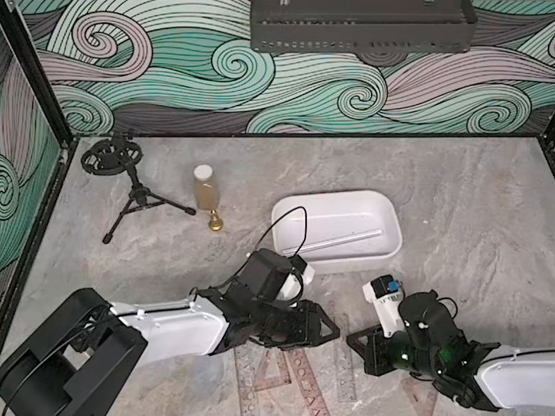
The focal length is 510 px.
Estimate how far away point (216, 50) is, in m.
1.105
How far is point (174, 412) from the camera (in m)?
0.833
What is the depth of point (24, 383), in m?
0.463
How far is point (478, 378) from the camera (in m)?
0.637
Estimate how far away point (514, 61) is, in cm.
113.1
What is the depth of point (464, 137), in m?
1.267
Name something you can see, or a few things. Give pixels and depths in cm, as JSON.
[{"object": "small black tripod", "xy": [111, 156], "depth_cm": 87.4}, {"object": "amber bottle white cap", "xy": [206, 182], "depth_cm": 103.6}]
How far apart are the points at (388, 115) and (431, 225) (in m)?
0.305
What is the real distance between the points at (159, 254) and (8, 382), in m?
0.555
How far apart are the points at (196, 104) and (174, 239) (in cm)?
35.5
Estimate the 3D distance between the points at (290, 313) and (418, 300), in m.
0.194
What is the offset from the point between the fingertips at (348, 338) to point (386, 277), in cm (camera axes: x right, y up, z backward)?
5.2, 11.8, 6.7
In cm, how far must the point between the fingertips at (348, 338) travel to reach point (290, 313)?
15.7
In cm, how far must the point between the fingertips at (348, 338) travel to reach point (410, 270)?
19.9
